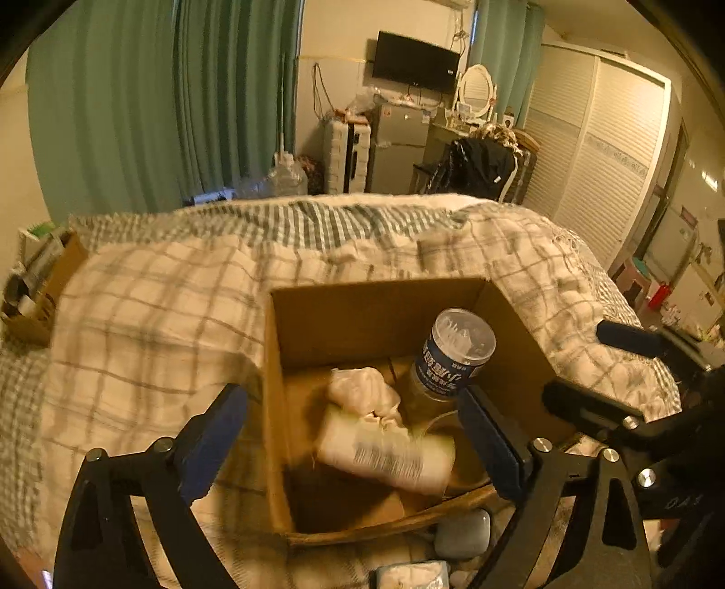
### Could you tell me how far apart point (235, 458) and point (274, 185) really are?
1645 millimetres

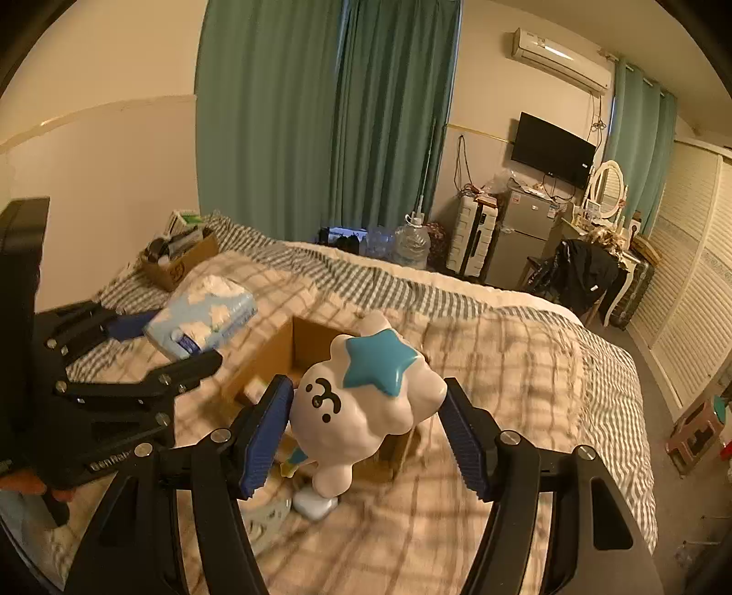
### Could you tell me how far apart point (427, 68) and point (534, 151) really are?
1102 millimetres

